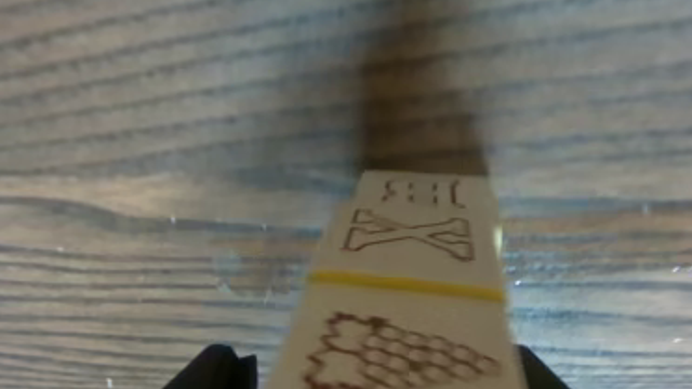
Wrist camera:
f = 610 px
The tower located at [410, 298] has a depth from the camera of 0.094 m.
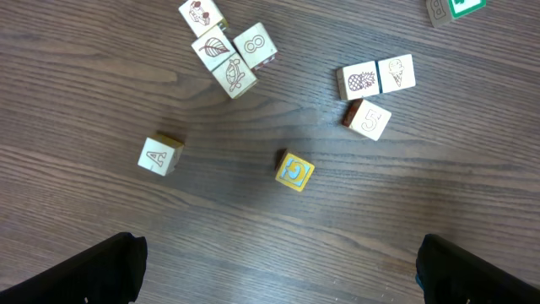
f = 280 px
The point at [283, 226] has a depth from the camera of 0.308 m.
